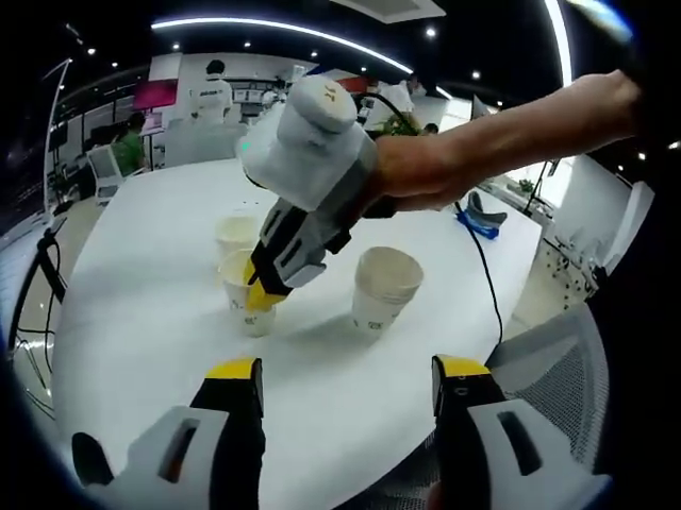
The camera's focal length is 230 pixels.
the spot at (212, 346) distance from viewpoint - 8.8 in
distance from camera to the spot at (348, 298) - 13.6 in
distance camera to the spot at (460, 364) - 3.5 in
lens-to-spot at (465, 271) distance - 19.0 in
